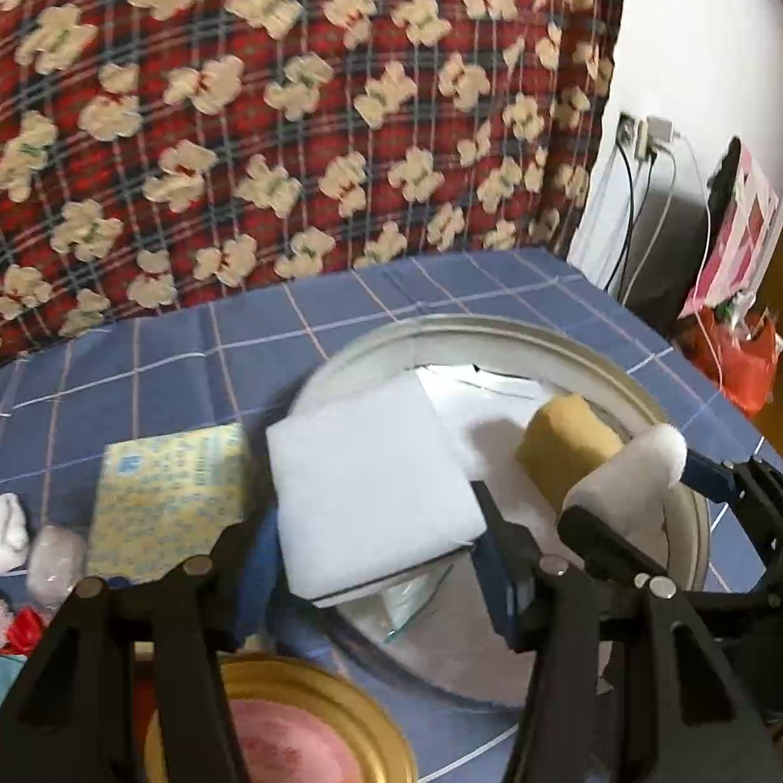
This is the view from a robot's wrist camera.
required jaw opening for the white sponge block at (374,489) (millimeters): 52
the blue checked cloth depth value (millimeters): 322
